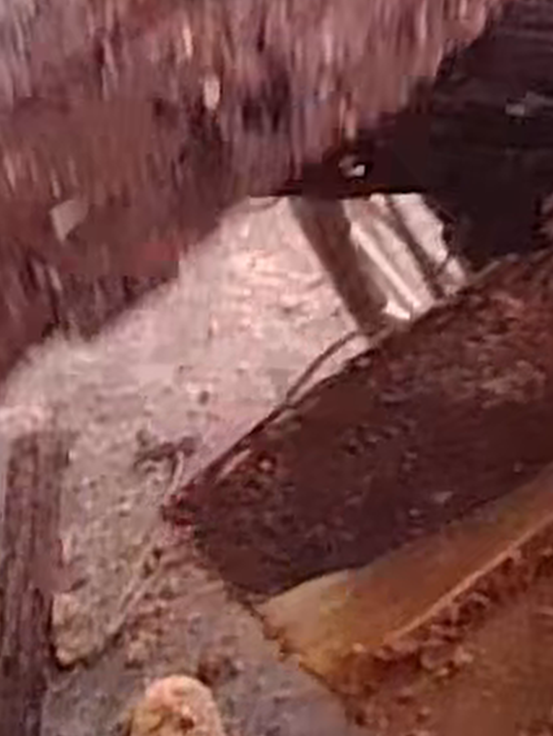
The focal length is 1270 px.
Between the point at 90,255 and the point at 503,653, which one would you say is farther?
the point at 503,653

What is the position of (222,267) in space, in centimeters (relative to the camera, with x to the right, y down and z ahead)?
(-5.8, -10.4, 135.3)

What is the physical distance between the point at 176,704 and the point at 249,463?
0.87 meters

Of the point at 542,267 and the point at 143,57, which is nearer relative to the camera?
the point at 143,57

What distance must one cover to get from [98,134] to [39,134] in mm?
15

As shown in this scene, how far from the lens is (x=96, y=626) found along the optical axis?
1293 millimetres

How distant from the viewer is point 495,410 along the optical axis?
0.43m

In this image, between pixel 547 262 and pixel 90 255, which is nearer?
pixel 90 255

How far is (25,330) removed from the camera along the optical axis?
1.077ft

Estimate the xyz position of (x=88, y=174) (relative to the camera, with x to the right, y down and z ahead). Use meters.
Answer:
(-0.048, -0.049, 0.329)

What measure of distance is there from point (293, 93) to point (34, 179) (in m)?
0.07

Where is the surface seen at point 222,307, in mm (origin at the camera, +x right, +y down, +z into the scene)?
(-58, -61, 1339)

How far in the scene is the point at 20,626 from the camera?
1.28 metres

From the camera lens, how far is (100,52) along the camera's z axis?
0.33 metres

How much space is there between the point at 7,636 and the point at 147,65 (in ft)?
3.43

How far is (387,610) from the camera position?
425 millimetres

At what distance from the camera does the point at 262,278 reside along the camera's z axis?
1349 millimetres

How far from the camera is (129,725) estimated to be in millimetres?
1264

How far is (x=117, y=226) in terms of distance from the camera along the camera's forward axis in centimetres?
33.4
